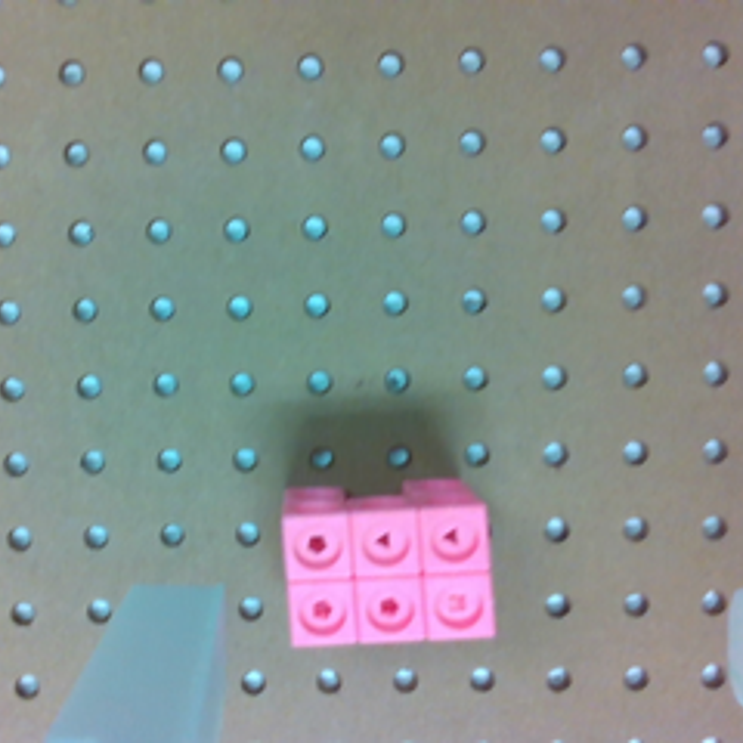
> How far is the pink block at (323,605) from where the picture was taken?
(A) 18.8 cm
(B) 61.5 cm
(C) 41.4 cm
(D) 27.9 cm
(D)
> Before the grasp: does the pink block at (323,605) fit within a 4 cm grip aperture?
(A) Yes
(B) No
(A)
